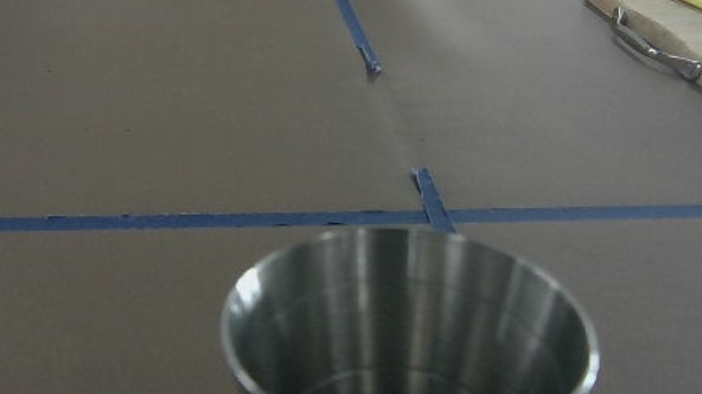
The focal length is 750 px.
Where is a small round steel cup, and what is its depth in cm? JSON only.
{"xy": [412, 381], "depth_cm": 20.0}
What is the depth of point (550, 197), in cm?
35.2
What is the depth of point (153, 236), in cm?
30.7
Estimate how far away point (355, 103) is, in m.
0.432
